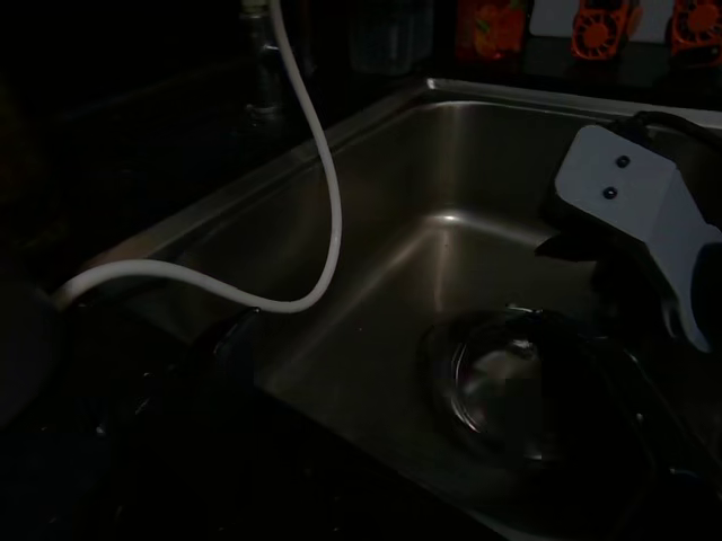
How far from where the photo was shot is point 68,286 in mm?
246

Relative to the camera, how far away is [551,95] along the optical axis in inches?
21.38

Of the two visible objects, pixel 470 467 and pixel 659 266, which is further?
pixel 470 467

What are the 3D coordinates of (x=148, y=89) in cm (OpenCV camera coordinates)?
(-19.3, -15.8, 40.6)

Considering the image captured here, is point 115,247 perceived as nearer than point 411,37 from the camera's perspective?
Yes

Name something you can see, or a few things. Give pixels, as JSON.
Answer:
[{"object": "glass bowl", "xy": [530, 384]}]

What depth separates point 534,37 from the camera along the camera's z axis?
68.6 cm

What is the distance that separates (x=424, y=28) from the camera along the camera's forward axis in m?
0.598

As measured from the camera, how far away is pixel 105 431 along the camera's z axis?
184 millimetres

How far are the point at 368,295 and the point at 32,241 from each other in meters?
0.338

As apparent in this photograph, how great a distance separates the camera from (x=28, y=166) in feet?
0.945

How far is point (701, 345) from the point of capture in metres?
0.219

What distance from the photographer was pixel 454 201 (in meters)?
0.630

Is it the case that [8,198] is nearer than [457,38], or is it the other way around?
[8,198]

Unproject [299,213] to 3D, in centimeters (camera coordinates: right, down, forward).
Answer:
(-6.1, -5.0, 42.8)

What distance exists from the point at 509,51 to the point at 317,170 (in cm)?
37.2

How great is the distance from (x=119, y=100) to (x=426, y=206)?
383 mm

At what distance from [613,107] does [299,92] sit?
14.08 inches
